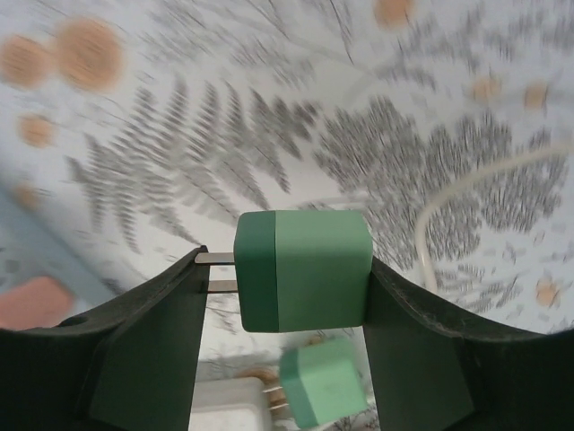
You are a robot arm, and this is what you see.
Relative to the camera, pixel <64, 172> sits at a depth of 21.8 cm.
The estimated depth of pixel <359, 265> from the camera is 12.6 cm.
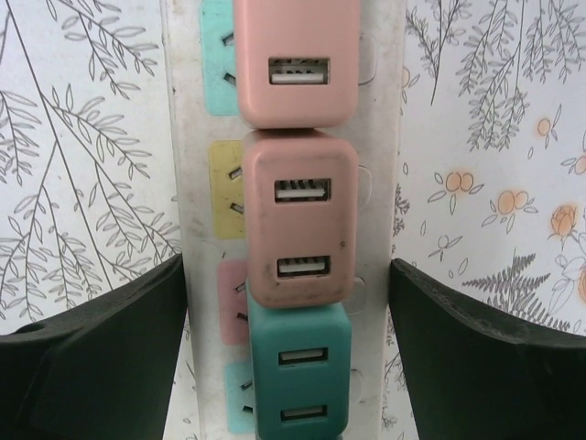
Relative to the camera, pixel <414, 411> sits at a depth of 11.6 cm.
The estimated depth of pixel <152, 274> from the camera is 11.9 cm.
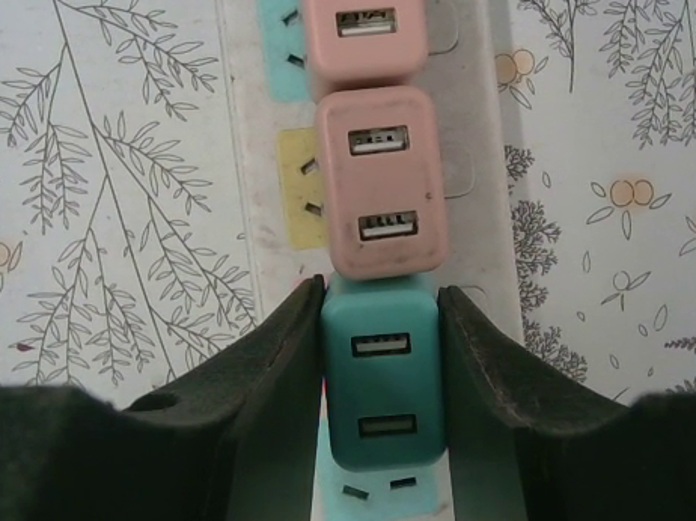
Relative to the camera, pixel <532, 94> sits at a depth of 19.8 cm.
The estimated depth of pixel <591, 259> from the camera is 20.6 cm.
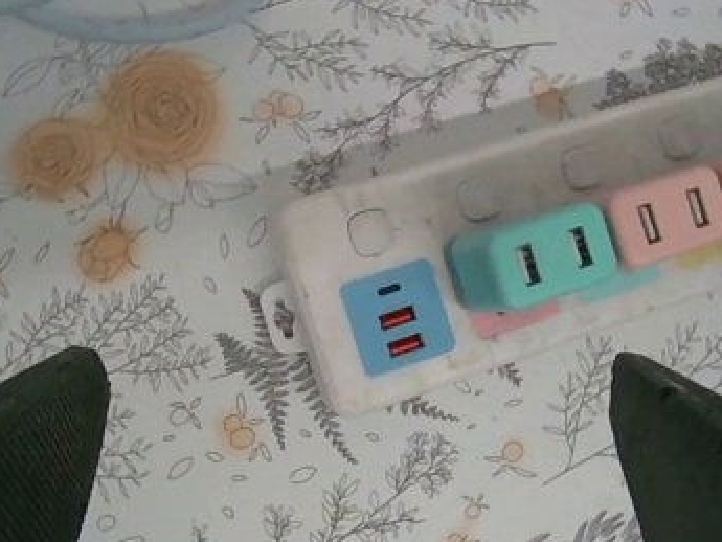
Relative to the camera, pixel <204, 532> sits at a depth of 30.1 cm.
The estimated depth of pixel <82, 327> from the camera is 29.5 cm.
